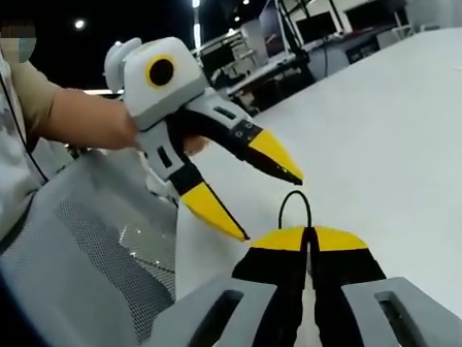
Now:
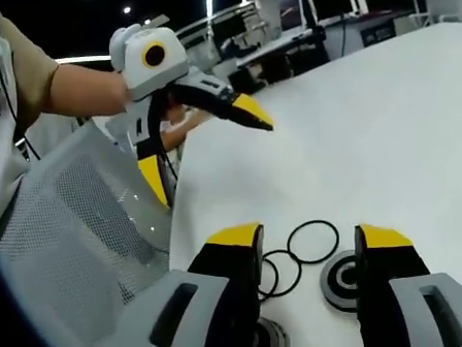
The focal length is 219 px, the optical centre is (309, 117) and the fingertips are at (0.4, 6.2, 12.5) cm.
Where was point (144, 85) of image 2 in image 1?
[151, 110]
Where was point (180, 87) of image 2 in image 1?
[193, 114]
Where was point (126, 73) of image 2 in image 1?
[127, 97]
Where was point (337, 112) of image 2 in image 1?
[323, 126]
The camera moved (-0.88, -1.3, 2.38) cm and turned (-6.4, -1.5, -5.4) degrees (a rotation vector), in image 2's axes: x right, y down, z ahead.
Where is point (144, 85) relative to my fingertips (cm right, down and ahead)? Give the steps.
Match in image 1: (151, 110)
Lens distortion: too large to triangulate
Depth ≈ 17.8 cm
Right of the camera ≈ -17.0 cm
Down from the camera ≈ -3.3 cm
Offset = (right, down, depth) - fingertips = (-17.0, -3.3, 17.8) - (0.4, 6.2, 12.5) = (-17.4, -9.5, 5.3) cm
If I closed now, would that point be between the fingertips? no
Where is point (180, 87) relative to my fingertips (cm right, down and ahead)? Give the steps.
Match in image 1: (193, 114)
Lens distortion: too large to triangulate
Depth ≈ 21.3 cm
Right of the camera ≈ -14.3 cm
Down from the camera ≈ -3.3 cm
Offset = (right, down, depth) - fingertips = (-14.3, -3.3, 21.3) - (0.4, 6.2, 12.5) = (-14.7, -9.5, 8.8) cm
If I closed now, would that point be between the fingertips? no
